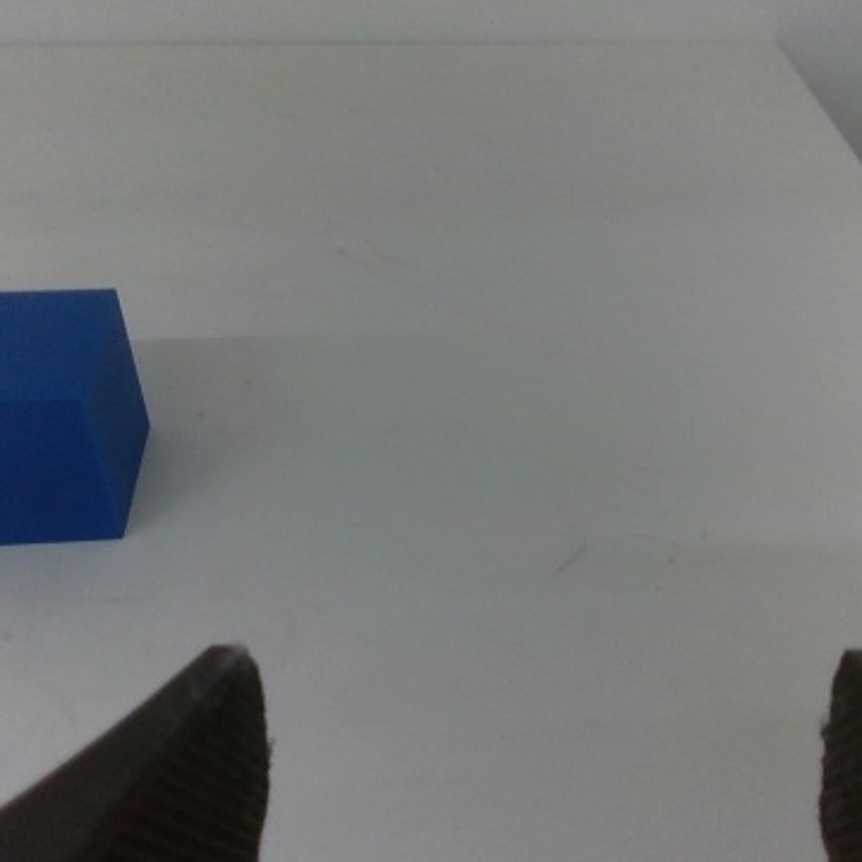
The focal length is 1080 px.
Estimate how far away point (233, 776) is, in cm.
10.4
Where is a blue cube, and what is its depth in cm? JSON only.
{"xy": [10, 410], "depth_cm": 27.3}
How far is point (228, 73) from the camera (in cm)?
56.5
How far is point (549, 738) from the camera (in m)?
0.258
